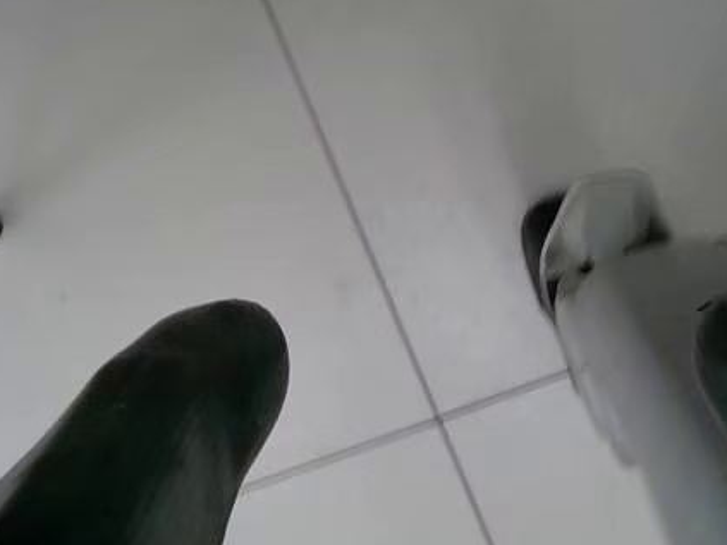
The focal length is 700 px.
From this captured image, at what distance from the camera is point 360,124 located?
0.608 meters

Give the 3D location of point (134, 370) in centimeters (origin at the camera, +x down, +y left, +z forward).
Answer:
(1.0, 2.4, 7.5)

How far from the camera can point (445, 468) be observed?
65.2 centimetres

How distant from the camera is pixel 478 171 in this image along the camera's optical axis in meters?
0.597

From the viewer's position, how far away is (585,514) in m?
0.635

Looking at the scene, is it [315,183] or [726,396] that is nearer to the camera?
[726,396]

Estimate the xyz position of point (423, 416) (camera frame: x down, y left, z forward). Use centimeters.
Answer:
(13.4, -5.6, 64.6)

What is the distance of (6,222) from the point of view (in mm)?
682

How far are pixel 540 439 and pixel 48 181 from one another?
1.665ft

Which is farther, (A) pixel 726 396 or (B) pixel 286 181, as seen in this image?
(B) pixel 286 181

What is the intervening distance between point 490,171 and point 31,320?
0.453 m

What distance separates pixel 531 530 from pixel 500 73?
41.9cm

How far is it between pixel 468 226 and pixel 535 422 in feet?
0.626

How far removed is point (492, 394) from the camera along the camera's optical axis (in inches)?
24.84

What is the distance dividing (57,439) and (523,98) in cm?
56.1

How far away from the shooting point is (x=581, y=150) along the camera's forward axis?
0.578 meters

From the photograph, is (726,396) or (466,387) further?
(466,387)

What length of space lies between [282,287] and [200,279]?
0.077 metres

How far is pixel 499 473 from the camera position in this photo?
644 mm

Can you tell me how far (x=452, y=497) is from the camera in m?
0.655

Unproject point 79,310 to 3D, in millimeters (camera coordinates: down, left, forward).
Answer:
(36, 264, 683)
